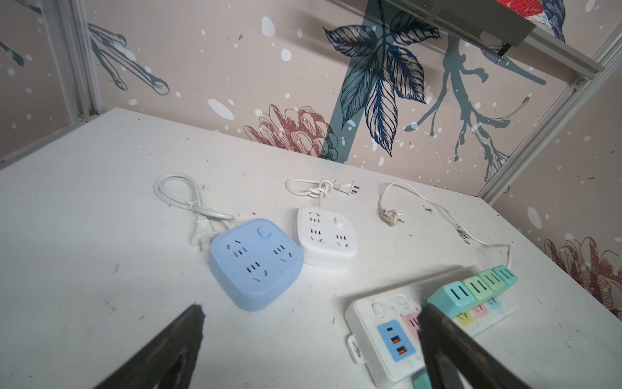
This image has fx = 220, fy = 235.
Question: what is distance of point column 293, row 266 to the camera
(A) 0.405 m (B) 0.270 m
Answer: B

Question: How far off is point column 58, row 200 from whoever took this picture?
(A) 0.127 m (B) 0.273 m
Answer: B

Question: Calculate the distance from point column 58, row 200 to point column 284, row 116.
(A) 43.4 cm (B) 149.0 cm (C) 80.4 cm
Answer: A

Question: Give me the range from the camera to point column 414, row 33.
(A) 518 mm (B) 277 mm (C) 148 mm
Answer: A

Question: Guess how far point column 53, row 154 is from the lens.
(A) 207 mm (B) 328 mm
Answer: B

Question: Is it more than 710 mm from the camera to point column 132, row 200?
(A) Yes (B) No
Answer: B

